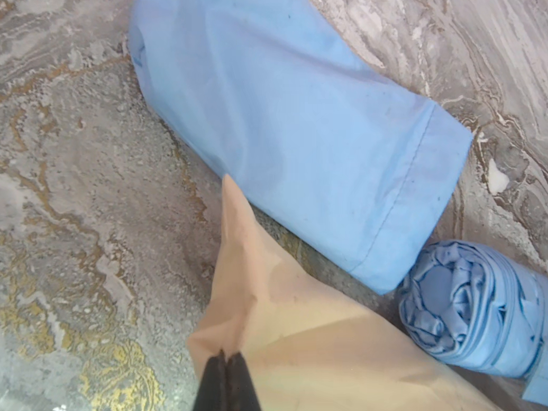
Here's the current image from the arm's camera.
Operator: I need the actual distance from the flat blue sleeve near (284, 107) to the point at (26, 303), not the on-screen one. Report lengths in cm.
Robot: Approximately 12.6cm.
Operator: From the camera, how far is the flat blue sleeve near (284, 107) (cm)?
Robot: Close to 15.4cm.
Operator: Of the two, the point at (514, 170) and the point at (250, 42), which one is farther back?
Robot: That's the point at (514, 170).
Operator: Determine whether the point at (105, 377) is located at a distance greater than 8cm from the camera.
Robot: yep
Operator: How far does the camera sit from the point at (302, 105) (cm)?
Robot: 15.7cm.
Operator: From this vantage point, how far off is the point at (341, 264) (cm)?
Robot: Roughly 18.1cm from the viewpoint.
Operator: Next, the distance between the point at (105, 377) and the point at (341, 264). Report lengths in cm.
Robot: Estimated: 11.3cm.
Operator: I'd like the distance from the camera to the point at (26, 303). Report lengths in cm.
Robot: The point at (26, 303) sits about 12.6cm away.
